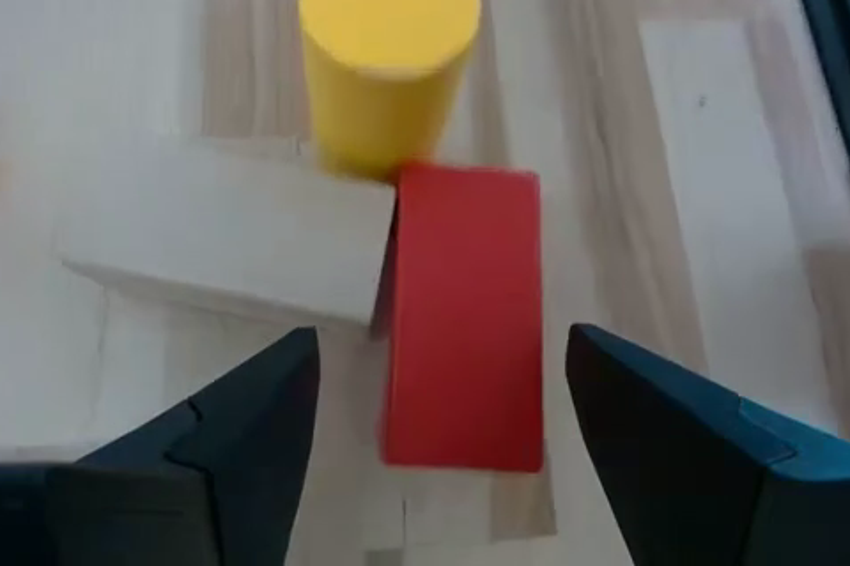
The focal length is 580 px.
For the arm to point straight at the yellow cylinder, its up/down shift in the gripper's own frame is 5.5cm up.
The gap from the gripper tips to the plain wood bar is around 4.6cm.
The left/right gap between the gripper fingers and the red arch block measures 0.4cm to the right.
